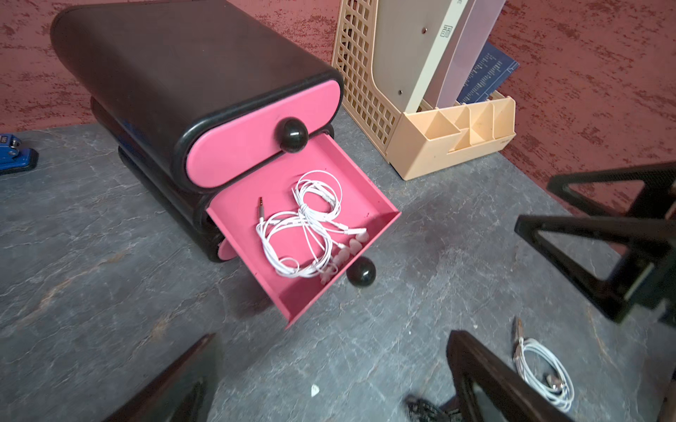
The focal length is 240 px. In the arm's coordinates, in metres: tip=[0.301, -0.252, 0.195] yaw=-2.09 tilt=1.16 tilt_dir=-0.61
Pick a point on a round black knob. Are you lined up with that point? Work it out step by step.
Round black knob: pixel (292, 130)
Going straight down, the gripper lands at: (297, 387)
Offset right in the picture: about -0.033 m
Offset up in the picture: about 0.162 m
Picture right, in the arm's axes = (cos(yaw), sin(yaw)) = (cos(-2.09), sin(-2.09)) = (-0.496, -0.868)
Picture up, in the arm's axes = (-sin(yaw), cos(yaw)) = (0.868, -0.496)
Move = offset right * picture right + offset up * picture up = -0.033 * (-0.496, -0.868) + 0.162 * (0.868, -0.496) = (0.157, -0.052) m
Target = tip + move = (0.301, -0.252) + (0.157, -0.052) = (0.458, -0.304) m
Length of the move = sqrt(0.157^2 + (-0.052)^2) = 0.165 m
Lined up (within 0.02 m)? 0.165 >= 0.02, so no
